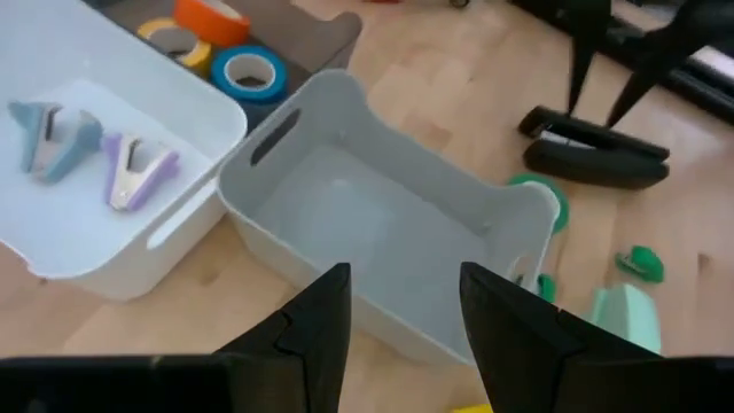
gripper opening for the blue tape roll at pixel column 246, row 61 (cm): 6.2
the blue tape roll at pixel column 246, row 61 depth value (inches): 12.9
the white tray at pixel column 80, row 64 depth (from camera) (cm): 29.5
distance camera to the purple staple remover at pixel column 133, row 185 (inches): 10.3
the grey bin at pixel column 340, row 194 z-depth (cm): 31.5
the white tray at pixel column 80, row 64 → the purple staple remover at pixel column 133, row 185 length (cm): 12.4
